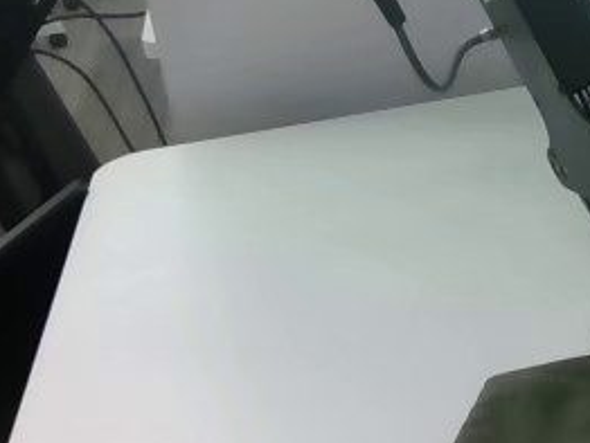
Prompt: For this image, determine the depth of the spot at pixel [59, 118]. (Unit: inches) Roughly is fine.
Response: ~76 in.

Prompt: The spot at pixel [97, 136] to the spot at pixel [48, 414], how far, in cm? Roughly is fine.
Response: ~152 cm.

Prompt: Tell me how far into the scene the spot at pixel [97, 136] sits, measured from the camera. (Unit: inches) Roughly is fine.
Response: ~81 in.

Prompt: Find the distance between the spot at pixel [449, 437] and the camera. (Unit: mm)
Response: ~490 mm.

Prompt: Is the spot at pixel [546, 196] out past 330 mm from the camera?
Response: Yes.

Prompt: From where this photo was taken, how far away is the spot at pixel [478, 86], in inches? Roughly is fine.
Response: ~33 in.

